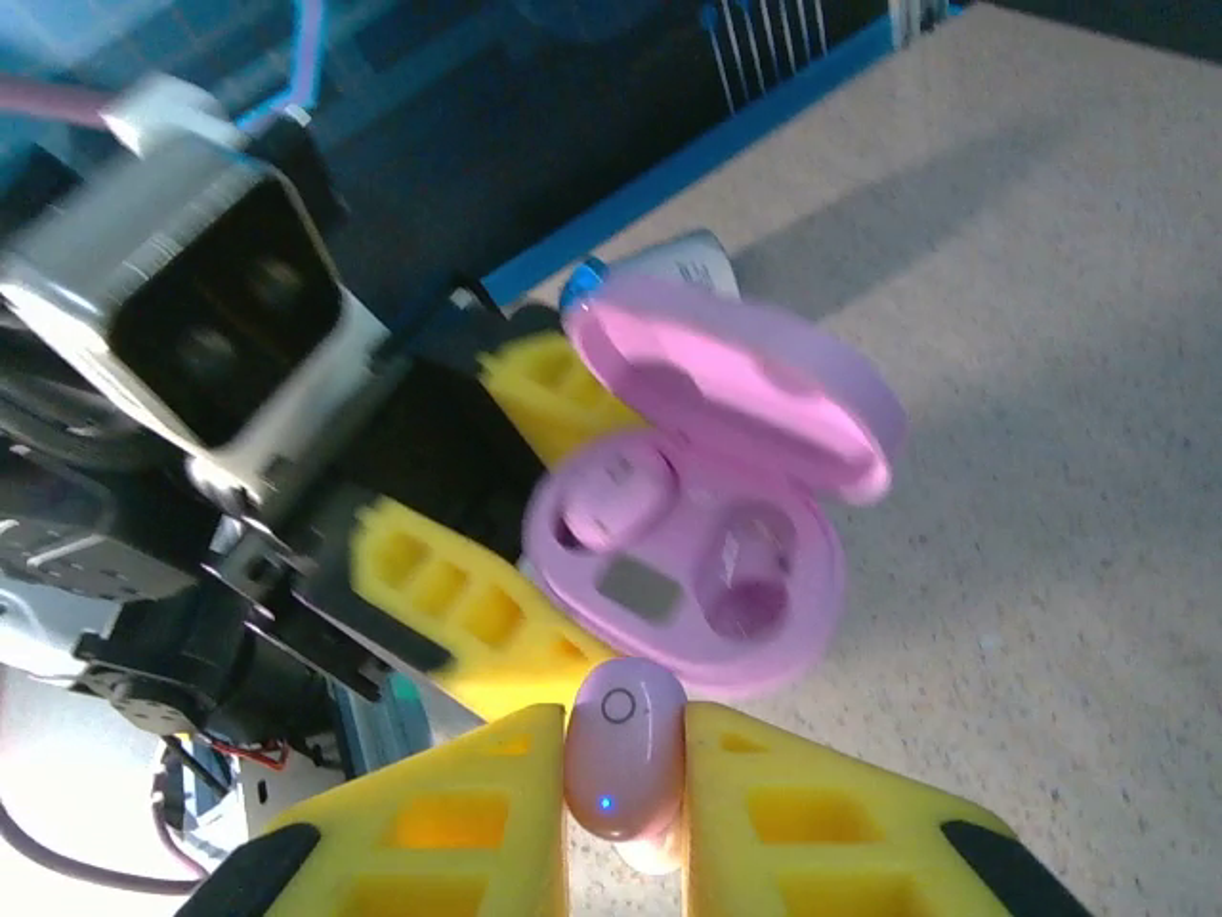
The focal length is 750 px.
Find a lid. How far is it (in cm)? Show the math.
Position in the image: (739, 377)
Opposite edges: (569, 311), (902, 440)
Apparent size = sqrt((902 - 569)**2 + (440 - 311)**2) = 357 px
True size ~ 5.7 cm
Depth = focal length * true size / apparent size = 750 * 5.7 / 357 = 12.0 cm
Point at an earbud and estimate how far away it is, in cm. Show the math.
Position in the image: (621, 495)
Opposite edges: (567, 530), (668, 463)
Apparent size = sqrt((668 - 567)**2 + (530 - 463)**2) = 121 px
True size ~ 2.2 cm
Depth = focal length * true size / apparent size = 750 * 2.2 / 121 = 13.6 cm
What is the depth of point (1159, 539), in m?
0.365
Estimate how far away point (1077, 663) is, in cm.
34.7
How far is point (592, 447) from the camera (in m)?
0.143
